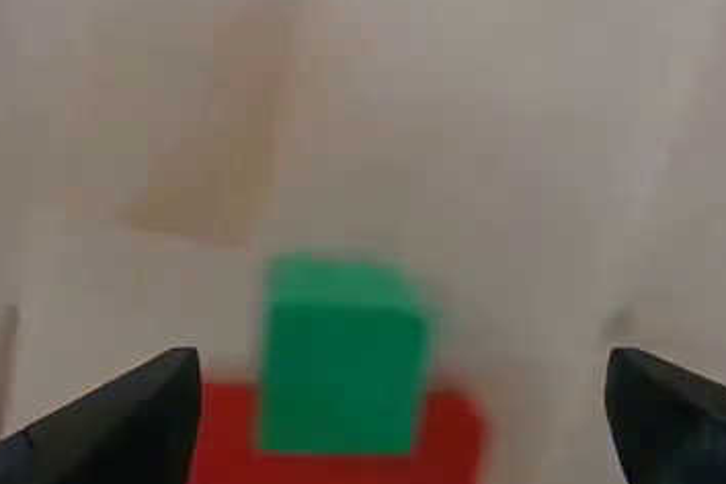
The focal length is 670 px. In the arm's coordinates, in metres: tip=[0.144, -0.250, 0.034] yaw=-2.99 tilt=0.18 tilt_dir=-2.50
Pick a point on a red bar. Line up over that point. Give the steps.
Red bar: pixel (448, 476)
Spot straight below the gripper: (377, 325)
Error right in the picture ≈ 0.023 m
Error up in the picture ≈ -0.052 m
Picture right, in the arm's axes = (cos(yaw), sin(yaw)) = (cos(-2.99), sin(-2.99)) = (-0.989, -0.151)
Picture up, in the arm's axes = (-sin(yaw), cos(yaw)) = (0.151, -0.989)
Move = error right × picture right + error up × picture up = 0.023 × (-0.989, -0.151) + (-0.052) × (0.151, -0.989) = (-0.031, 0.048) m
New position = tip + move = (0.144, -0.250) + (-0.031, 0.048) = (0.113, -0.202) m
Length of the move = √((-0.031)² + 0.048²) = 0.057 m
Lined up before the move (within 0.02 m)? 0.057 ≥ 0.02, so no
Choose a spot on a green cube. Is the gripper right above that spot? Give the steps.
Green cube: pixel (343, 353)
Spot straight below the gripper: (377, 325)
Error right in the picture ≈ -0.008 m
Error up in the picture ≈ -0.006 m
Picture right, in the arm's axes = (cos(yaw), sin(yaw)) = (cos(-2.99), sin(-2.99)) = (-0.989, -0.151)
Picture up, in the arm's axes = (-sin(yaw), cos(yaw)) = (0.151, -0.989)
Move = error right × picture right + error up × picture up = -0.008 × (-0.989, -0.151) + (-0.006) × (0.151, -0.989) = (0.007, 0.007) m
New position = tip + move = (0.144, -0.250) + (0.007, 0.007) = (0.151, -0.243) m
Length of the move = √(0.007² + 0.007²) = 0.010 m
Lined up (within 0.02 m)? 0.010 < 0.02, so yes
